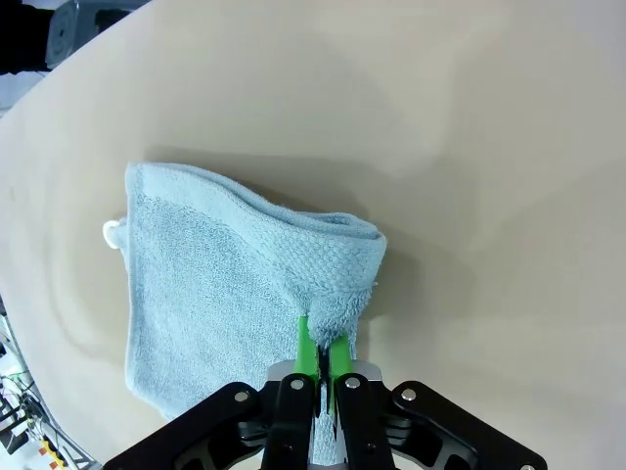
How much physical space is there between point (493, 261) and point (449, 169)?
0.042 meters

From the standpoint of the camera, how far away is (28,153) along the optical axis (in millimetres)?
277

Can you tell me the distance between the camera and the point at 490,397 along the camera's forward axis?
0.494 ft

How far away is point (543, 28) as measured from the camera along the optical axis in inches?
3.90

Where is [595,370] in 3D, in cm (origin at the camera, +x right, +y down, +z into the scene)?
(13.4, 6.1, 12.4)

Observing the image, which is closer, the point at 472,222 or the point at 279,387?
the point at 279,387

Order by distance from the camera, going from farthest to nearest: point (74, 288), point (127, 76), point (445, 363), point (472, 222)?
point (74, 288) > point (127, 76) > point (445, 363) > point (472, 222)

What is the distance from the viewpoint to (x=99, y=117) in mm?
211

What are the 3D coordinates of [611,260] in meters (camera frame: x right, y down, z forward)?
(0.124, 0.007, 0.111)

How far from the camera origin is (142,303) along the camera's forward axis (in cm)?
21.1

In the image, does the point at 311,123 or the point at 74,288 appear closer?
the point at 311,123

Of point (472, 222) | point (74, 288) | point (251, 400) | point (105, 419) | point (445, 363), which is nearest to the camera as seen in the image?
point (251, 400)

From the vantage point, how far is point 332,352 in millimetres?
133

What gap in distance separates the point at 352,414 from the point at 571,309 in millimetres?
107

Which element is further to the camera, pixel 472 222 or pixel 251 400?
pixel 472 222

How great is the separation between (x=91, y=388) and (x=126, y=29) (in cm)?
39.8

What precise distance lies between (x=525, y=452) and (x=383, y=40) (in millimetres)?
153

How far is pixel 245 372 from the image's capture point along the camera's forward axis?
194mm

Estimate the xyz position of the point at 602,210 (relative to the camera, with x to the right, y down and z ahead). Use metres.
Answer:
(0.115, -0.013, 0.109)

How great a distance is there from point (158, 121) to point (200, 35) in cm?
5.7

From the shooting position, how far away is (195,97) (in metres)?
0.172

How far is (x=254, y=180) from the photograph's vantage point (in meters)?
0.171

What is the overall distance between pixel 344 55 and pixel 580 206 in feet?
0.379
